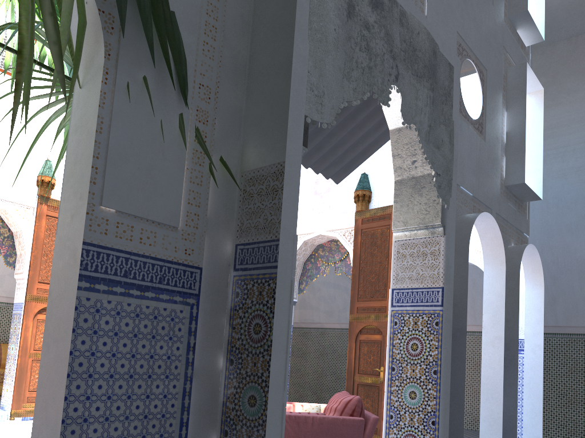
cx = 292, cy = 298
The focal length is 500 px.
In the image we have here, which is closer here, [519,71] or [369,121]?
[369,121]

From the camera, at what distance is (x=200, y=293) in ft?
5.28

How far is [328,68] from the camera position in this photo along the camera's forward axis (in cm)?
168

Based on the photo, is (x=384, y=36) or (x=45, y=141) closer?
(x=384, y=36)

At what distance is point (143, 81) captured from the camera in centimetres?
146

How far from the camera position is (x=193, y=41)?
160cm

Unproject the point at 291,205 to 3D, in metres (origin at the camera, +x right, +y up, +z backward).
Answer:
(0.00, 0.28, -1.52)

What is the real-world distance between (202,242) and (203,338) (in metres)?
0.31

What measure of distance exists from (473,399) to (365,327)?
2511 mm

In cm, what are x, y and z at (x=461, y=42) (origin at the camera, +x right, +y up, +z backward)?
(111, 168, -329)

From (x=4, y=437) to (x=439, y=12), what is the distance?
485cm

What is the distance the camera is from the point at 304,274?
6.32 metres

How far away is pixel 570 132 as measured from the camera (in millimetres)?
6376

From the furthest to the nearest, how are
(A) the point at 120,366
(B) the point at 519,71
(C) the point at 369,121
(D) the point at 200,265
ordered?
(B) the point at 519,71 > (C) the point at 369,121 > (D) the point at 200,265 > (A) the point at 120,366

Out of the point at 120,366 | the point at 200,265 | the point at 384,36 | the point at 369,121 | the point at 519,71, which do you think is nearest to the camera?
the point at 120,366

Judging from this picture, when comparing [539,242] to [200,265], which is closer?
[200,265]

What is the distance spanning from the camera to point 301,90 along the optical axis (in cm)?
157

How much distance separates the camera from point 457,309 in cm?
293

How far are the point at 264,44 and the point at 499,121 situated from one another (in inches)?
105

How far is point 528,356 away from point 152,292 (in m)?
3.61

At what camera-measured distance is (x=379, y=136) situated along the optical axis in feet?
10.5

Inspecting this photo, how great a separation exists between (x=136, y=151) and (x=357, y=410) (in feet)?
8.27

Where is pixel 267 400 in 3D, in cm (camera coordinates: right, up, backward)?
(-8, -32, -154)
